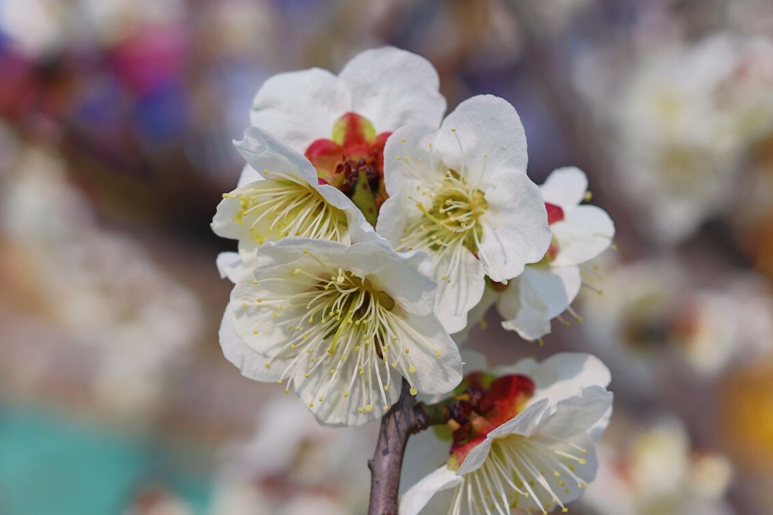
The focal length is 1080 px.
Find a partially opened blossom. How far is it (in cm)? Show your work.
Pixel: (338, 326)
Endpoints: (232, 300), (459, 357)
Size in pixels = √((459 - 232)² + (357 - 300)²) = 234 px
True size ≈ 2.4 cm
Depth = focal length · true size / size in pixels = 1080 · 2.4 / 234 = 11.1 cm
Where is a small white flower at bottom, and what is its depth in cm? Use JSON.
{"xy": [511, 448], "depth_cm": 12.0}
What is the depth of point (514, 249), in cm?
10.9
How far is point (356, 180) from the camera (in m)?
0.112
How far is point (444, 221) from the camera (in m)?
0.113
